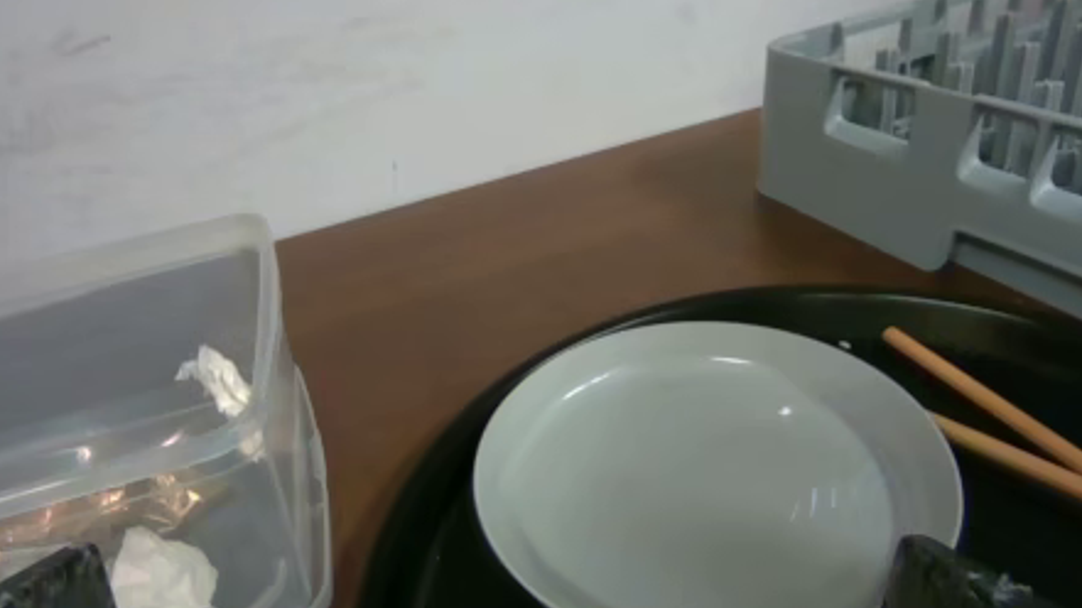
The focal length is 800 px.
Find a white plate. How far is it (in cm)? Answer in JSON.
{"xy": [712, 464], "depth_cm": 34.5}
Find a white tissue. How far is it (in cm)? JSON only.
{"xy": [163, 572], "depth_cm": 26.9}
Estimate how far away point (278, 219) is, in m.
0.614
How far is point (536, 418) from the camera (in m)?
0.373
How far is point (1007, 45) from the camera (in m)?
0.557
